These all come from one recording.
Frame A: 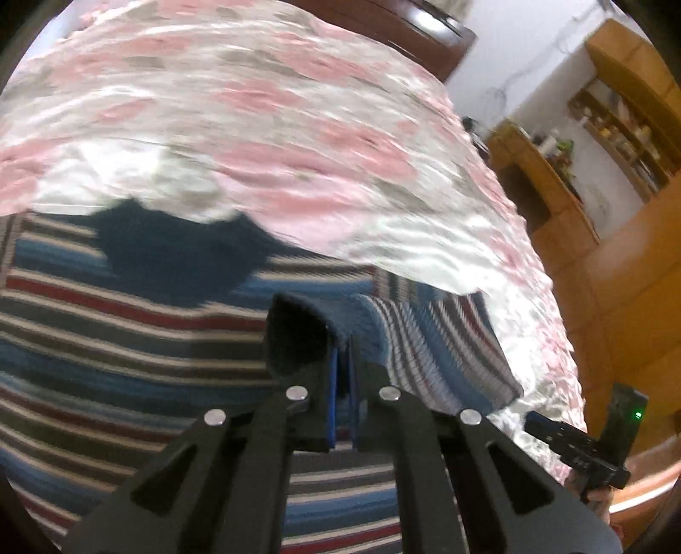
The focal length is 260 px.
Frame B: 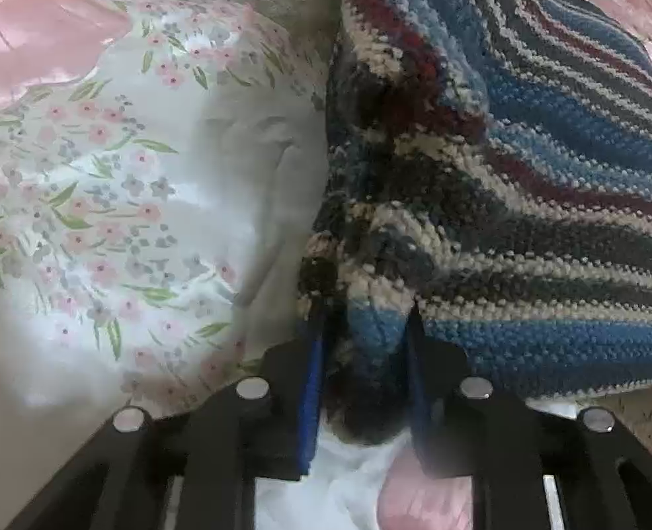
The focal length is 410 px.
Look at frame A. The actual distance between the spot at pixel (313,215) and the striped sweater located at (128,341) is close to 235 millimetres.
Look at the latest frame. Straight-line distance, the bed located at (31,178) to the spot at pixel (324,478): 136 millimetres.
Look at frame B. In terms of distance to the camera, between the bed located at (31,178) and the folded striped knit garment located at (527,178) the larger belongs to the folded striped knit garment.
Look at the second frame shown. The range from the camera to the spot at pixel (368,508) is 124 millimetres.
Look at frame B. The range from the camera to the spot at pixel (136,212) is 119 millimetres.
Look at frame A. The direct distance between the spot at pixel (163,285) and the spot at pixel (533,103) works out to 2460 millimetres.
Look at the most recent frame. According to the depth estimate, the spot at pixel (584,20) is 177 millimetres from the camera.
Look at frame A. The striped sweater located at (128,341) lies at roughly 148 millimetres from the camera.
